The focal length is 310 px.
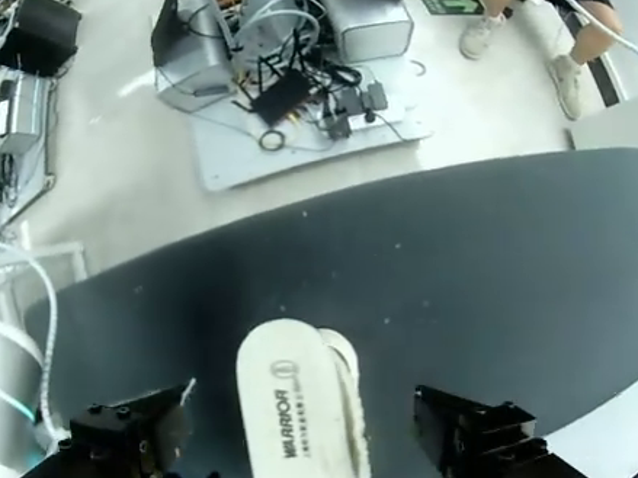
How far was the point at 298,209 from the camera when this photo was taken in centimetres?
31.0

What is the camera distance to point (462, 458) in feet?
0.195

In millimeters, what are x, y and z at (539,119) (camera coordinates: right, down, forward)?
(872, -511, 922)

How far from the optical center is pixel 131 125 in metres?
1.118

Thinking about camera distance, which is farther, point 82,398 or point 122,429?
point 82,398

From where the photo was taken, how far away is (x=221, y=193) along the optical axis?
1068mm

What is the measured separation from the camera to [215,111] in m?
0.979

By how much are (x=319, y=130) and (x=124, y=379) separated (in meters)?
0.849

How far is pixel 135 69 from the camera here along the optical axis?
111.2 centimetres

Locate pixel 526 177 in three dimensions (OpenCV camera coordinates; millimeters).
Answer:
(229, -76, 280)

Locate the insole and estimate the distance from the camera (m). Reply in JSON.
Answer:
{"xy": [294, 430], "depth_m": 0.170}

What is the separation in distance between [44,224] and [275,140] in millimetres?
1399

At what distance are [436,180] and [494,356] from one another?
206mm

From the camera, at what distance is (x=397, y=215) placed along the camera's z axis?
29.9 centimetres

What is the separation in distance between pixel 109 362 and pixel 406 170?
96.4cm

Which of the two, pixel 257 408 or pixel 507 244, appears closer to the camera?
pixel 257 408

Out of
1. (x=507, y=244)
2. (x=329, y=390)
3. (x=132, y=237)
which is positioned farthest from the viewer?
(x=132, y=237)

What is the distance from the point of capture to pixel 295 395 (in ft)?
0.571
